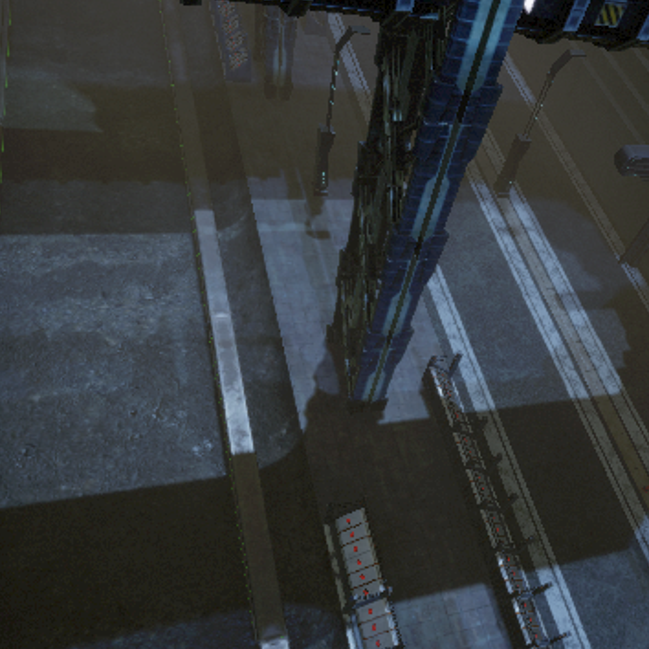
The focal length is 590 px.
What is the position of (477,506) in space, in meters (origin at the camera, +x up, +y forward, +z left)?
(-4.86, 14.62, -4.08)

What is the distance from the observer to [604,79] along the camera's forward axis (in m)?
24.8

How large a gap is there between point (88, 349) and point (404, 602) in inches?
465

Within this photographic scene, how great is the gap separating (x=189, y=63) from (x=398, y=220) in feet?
67.4

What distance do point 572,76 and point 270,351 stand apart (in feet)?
63.5

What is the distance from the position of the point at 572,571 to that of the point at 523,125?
2107 centimetres

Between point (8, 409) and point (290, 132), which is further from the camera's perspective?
point (290, 132)

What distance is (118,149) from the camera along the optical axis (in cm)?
2471

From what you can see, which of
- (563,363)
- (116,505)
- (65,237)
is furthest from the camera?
(65,237)

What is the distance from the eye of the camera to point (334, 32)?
3057 centimetres

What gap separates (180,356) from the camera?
745 inches

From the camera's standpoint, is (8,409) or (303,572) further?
(8,409)

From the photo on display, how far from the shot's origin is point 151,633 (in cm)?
1361

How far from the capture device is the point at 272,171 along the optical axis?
2340 centimetres

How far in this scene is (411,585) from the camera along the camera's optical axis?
45.1ft

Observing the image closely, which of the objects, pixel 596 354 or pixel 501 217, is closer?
pixel 596 354

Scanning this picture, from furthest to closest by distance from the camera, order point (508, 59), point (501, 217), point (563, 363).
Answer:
point (508, 59) > point (501, 217) > point (563, 363)

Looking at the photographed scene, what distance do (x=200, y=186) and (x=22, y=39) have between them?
11.3 metres

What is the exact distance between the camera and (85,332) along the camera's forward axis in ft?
62.7

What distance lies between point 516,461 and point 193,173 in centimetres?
1534

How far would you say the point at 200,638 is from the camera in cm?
1359

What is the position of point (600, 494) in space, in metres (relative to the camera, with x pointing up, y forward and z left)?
(-5.03, 15.95, -8.25)

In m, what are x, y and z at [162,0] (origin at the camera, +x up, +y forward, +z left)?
(13.91, 30.47, 6.79)
